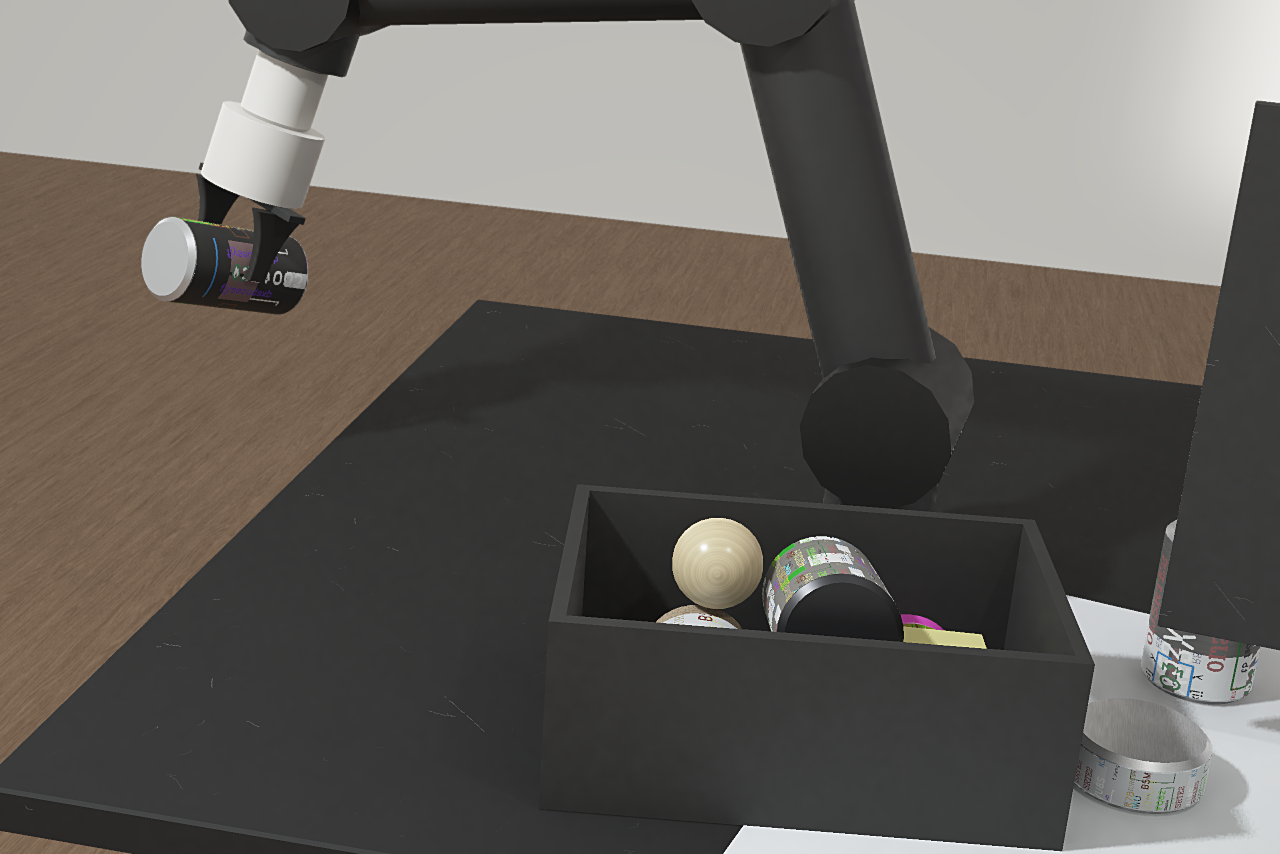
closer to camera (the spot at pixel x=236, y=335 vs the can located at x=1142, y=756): The can located at x=1142, y=756
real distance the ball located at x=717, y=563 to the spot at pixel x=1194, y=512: 292 mm
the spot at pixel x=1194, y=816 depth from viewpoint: 1050 mm
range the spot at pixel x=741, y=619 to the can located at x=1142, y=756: 274 mm
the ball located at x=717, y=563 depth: 1070 mm
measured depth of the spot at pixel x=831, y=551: 1072 mm
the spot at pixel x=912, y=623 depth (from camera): 1101 mm
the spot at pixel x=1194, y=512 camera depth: 1072 mm
